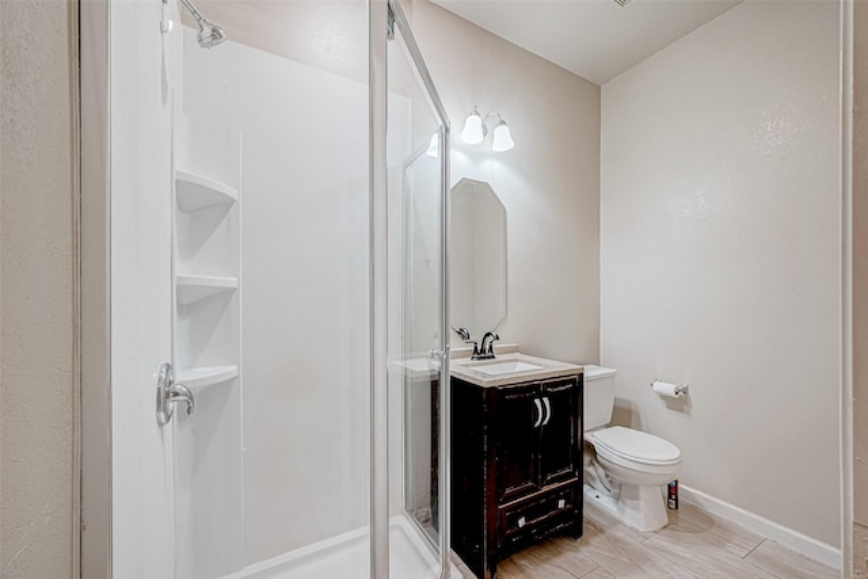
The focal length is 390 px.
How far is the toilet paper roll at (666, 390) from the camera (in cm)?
217.6
